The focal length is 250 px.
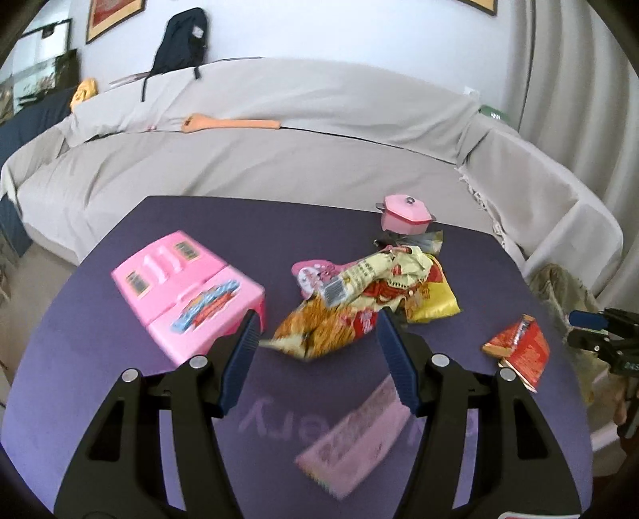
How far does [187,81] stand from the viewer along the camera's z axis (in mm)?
729

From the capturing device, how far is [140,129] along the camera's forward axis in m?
0.859

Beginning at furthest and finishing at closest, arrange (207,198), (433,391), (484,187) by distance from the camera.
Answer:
(484,187), (207,198), (433,391)

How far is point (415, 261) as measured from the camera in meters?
0.198

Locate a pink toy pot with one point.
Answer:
(405, 216)

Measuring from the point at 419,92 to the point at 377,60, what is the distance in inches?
12.01

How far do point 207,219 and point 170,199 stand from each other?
104mm

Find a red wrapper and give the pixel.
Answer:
[519, 347]

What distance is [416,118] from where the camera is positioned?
0.722 metres

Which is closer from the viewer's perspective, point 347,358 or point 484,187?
point 347,358

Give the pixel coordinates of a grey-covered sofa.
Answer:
(280, 152)

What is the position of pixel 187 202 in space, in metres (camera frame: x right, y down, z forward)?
(-0.192, -0.078, 0.321)

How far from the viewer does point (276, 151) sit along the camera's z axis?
1.873 feet

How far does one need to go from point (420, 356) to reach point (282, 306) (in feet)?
0.462

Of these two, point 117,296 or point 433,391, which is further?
point 117,296

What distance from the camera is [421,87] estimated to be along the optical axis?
66.3 centimetres

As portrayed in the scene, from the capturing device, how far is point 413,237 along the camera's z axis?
247 mm

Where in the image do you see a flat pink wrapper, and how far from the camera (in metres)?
(356, 435), 0.122 metres

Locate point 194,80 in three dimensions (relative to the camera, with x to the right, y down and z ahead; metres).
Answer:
(-0.507, -0.720, 0.730)

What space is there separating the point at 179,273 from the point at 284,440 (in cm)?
13.0

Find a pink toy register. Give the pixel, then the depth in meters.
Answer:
[188,292], 0.141 meters

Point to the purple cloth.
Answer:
[73, 379]

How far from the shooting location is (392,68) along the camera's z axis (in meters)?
0.799
